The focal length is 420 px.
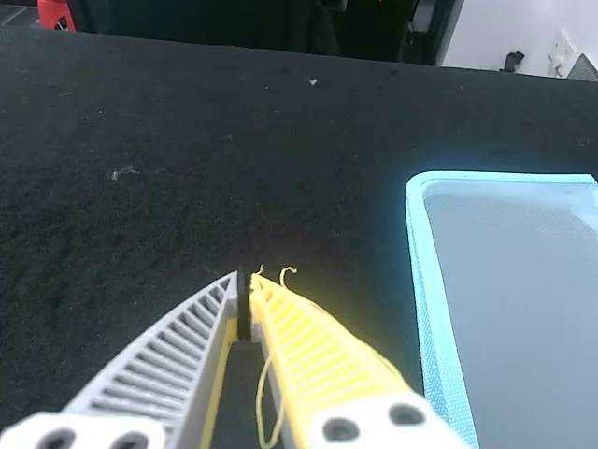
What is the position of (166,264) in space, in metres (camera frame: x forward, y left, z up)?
(0.298, 0.093, -0.031)

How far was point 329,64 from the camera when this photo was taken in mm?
534

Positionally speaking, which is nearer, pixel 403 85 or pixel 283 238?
pixel 283 238

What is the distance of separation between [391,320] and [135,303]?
162 millimetres

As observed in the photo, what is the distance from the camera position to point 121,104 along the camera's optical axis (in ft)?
1.555

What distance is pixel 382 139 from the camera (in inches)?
15.72

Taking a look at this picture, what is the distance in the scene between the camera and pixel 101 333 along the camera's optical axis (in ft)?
0.844

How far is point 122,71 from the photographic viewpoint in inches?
20.65

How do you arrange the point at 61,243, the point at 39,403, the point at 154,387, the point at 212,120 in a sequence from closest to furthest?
the point at 154,387, the point at 39,403, the point at 61,243, the point at 212,120

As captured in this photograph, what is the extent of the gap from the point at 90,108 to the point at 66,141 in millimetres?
65

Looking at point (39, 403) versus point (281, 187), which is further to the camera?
point (281, 187)

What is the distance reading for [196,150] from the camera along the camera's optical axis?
1.345 ft

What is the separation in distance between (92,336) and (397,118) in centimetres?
33.0

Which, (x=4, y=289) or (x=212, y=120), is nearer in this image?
(x=4, y=289)

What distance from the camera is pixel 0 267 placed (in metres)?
0.305

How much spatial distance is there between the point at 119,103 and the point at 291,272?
32.1cm

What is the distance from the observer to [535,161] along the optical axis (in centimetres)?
35.4

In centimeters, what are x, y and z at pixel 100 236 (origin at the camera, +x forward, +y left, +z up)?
(32.4, 15.1, -1.2)

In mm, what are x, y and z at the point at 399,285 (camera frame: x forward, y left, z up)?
(267, -64, -41)

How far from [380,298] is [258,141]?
0.713 ft

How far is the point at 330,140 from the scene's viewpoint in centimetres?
40.5

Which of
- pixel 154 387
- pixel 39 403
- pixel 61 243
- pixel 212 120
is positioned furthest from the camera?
pixel 212 120

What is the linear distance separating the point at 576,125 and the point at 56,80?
0.568m
